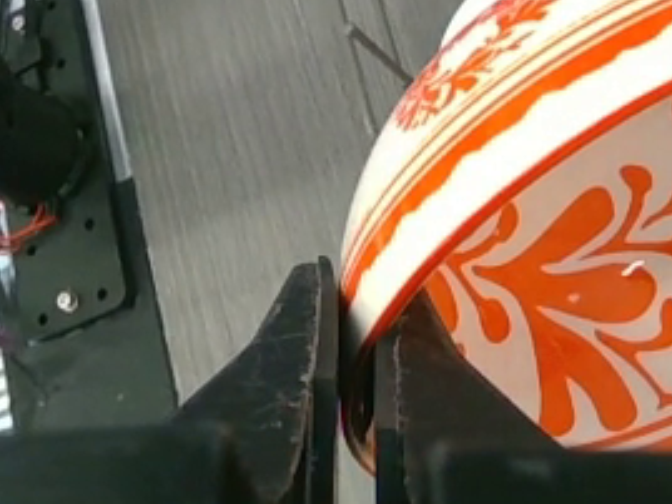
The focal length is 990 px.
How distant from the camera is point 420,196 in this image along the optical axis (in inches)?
4.24

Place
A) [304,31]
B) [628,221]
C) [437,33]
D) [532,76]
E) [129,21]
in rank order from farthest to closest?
[129,21] → [304,31] → [437,33] → [628,221] → [532,76]

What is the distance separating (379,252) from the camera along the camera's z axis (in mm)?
112

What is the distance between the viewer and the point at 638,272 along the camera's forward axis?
0.17 metres

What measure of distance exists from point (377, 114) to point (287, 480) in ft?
1.35

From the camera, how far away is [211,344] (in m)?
0.50

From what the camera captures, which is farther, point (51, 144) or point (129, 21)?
point (129, 21)

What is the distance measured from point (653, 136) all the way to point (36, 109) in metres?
0.40

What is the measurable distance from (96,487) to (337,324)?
0.269ft

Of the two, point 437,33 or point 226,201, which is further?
point 226,201

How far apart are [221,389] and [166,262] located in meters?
0.43

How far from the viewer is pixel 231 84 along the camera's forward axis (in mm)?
517

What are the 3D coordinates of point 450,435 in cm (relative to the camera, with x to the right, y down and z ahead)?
(1.0, 1.5, 8.5)

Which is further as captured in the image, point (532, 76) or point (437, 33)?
point (437, 33)

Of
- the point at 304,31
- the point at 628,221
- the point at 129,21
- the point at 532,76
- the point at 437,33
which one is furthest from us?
the point at 129,21

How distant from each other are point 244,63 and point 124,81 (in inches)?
3.07

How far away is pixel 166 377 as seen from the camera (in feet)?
1.65

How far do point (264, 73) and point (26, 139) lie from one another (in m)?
0.12

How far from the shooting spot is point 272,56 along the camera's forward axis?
50.9cm

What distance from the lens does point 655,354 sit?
172mm

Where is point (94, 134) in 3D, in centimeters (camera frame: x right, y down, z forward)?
(-13.2, -6.5, 54.2)

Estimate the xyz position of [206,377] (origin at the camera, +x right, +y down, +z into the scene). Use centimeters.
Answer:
(-6.3, 6.1, 49.5)

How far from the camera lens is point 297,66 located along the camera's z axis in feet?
1.64
